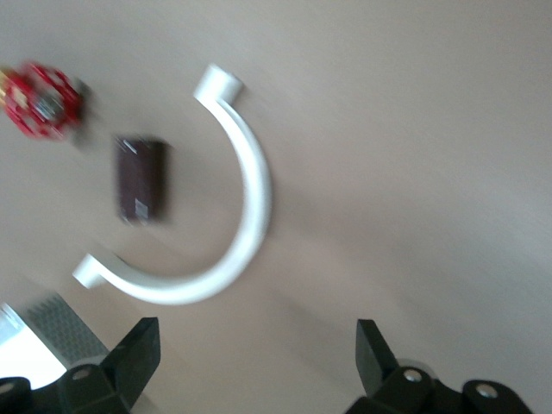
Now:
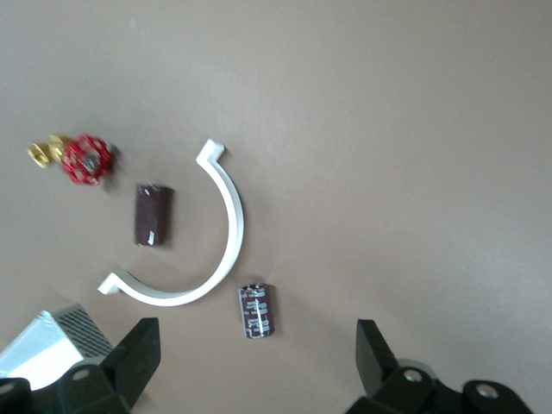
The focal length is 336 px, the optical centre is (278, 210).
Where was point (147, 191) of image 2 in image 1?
[131, 148]
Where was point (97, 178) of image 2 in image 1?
[61, 128]
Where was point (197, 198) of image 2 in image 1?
[201, 155]
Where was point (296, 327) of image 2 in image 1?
[338, 325]
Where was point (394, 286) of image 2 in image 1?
[475, 275]
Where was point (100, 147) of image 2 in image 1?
[59, 82]
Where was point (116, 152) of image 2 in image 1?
[84, 90]
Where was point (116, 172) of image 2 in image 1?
[87, 121]
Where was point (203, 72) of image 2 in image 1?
out of view
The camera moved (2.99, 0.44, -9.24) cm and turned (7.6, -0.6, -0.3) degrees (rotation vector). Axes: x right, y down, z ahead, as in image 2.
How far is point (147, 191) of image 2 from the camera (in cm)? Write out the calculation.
Match in image 1: (131, 148)
Lens distortion: small
With the camera's turn undone = (131, 148) rotated by (-7.6, 0.6, 0.3) degrees = (138, 193)
Shift in x = 138 - 147 = -9 px, too small to triangulate
Depth ≈ 33.1 cm
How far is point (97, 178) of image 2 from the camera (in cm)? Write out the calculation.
Match in image 1: (61, 128)
Lens distortion: small
With the camera's turn undone = (61, 128) rotated by (-7.6, 0.6, 0.3) degrees = (71, 173)
Shift in x = 71 - 97 = -26 px
Pixels from centre = 71 - 278 = -207 px
Depth = (focal length · move right - pixels from centre · move ahead) / shift = (336 · 2.99 - (-207) · (-9.24)) / (-26) = (1004.64 - 1912.68) / (-26) = -908.04 / (-26) = 34.9 cm
